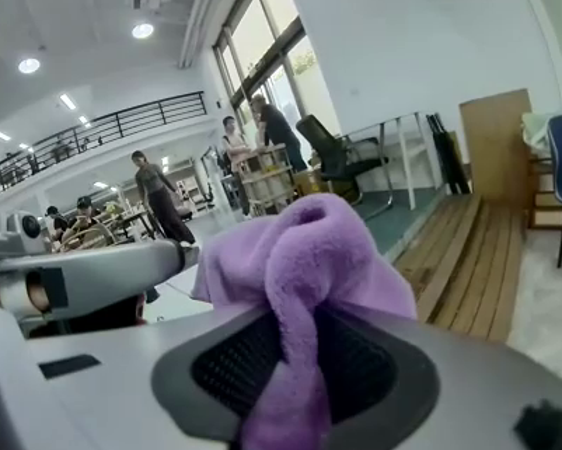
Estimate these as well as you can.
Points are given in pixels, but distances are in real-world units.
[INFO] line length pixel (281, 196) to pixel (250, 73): 301 cm.
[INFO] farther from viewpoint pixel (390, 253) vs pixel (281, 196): Pixel (281, 196).
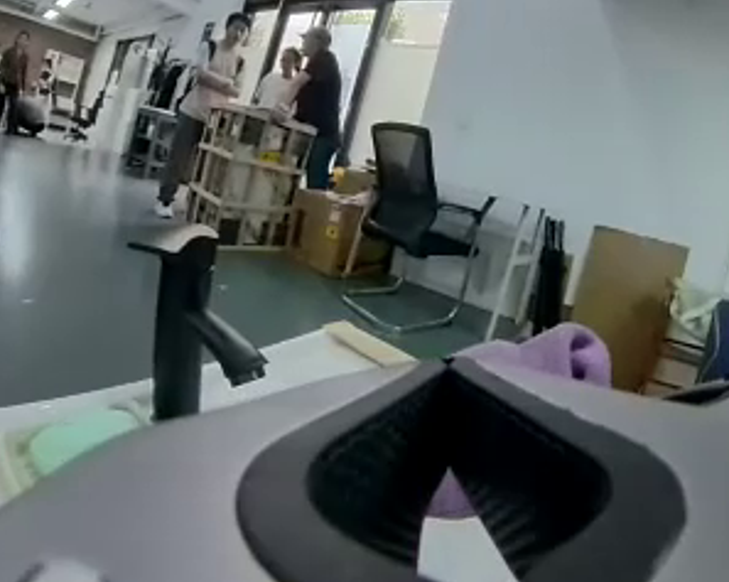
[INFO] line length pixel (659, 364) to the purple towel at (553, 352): 233 cm.
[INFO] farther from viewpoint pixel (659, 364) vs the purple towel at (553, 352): Pixel (659, 364).
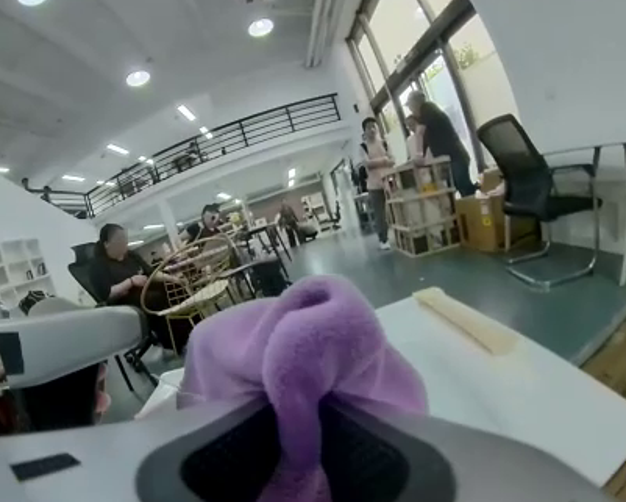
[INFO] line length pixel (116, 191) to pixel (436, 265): 729 cm.
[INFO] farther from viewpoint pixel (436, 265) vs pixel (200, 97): Pixel (200, 97).
